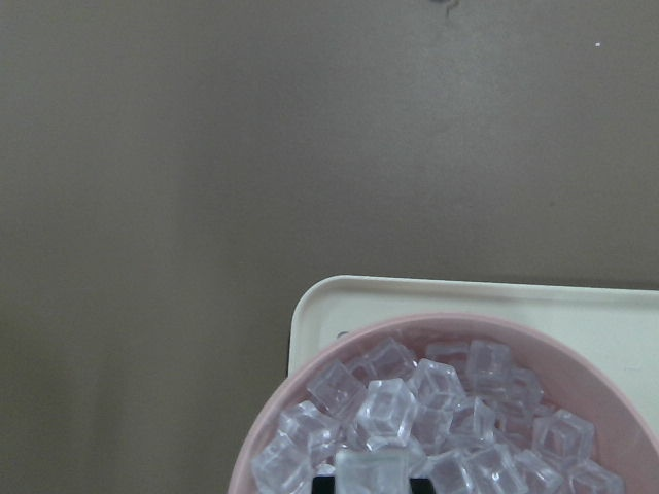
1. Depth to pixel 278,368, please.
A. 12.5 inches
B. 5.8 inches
A
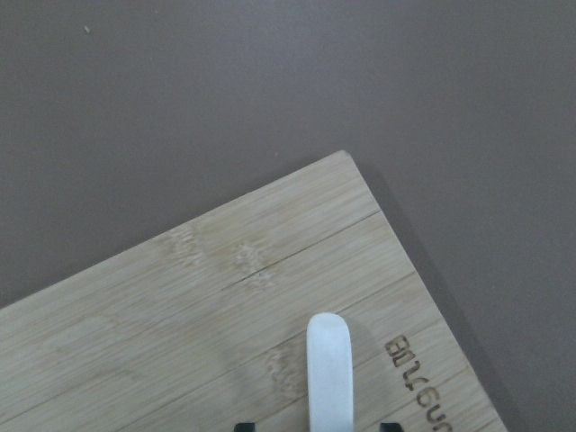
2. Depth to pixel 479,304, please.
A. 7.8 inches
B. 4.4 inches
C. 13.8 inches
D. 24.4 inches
A
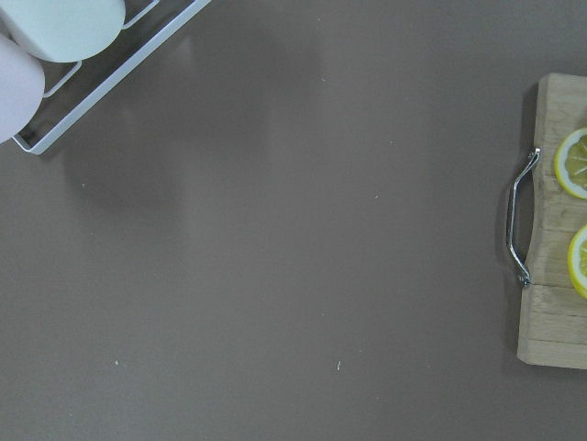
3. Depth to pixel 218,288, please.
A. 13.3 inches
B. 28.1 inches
A
